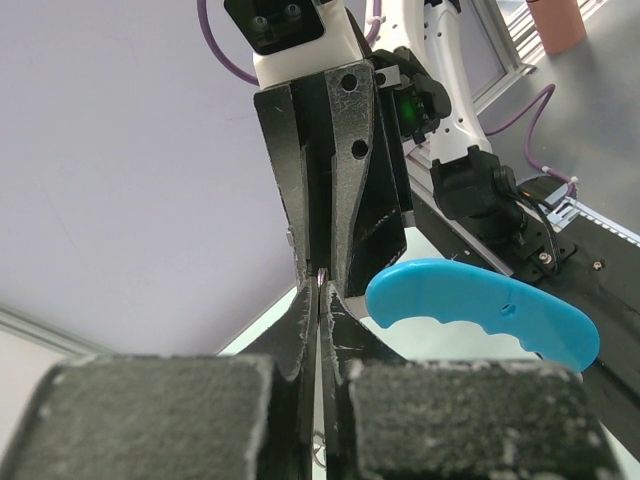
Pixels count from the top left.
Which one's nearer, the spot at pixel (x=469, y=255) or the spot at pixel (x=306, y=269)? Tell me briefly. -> Should be the spot at pixel (x=306, y=269).
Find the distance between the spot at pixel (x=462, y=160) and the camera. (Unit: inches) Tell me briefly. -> Maybe 18.0 inches.
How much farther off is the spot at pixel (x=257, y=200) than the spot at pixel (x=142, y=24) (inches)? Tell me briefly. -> About 7.8 inches further away.
